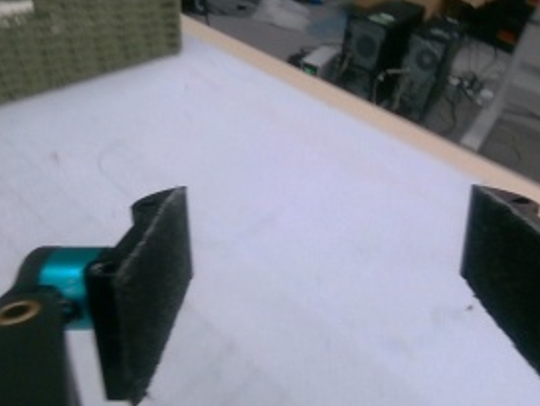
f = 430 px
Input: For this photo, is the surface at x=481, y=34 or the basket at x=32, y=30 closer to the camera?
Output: basket at x=32, y=30
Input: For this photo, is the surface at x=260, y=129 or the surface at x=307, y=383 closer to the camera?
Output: surface at x=307, y=383
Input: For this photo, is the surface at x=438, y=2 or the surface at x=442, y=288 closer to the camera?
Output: surface at x=442, y=288
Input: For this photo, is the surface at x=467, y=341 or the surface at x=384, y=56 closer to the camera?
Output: surface at x=467, y=341
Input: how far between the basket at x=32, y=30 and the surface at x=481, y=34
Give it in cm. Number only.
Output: 289.1
